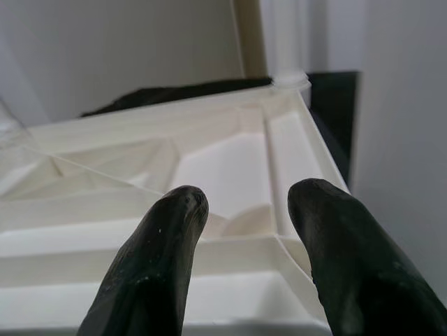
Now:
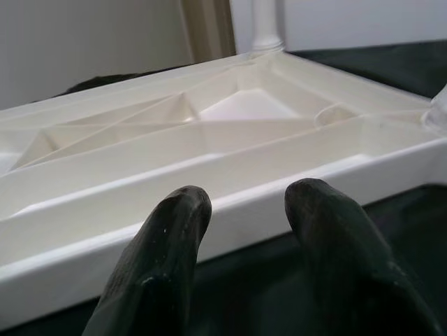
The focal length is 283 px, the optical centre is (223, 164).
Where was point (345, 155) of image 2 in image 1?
hidden
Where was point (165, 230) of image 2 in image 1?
on the gripper
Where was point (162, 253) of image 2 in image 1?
on the gripper
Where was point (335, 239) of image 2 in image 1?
on the gripper
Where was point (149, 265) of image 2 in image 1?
on the gripper
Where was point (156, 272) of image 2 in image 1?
on the gripper
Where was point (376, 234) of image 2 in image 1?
on the gripper
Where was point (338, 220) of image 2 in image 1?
on the gripper
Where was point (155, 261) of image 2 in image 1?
on the gripper
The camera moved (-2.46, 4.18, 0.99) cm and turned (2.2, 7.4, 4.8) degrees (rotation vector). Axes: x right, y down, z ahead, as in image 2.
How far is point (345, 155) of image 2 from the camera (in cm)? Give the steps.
Same point in image 1: hidden, so can't triangulate
Depth ≈ 19.4 cm
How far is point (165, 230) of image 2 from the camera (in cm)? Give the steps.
Same point in image 1: it moves with the camera, so can't triangulate
Depth ≈ 6.7 cm
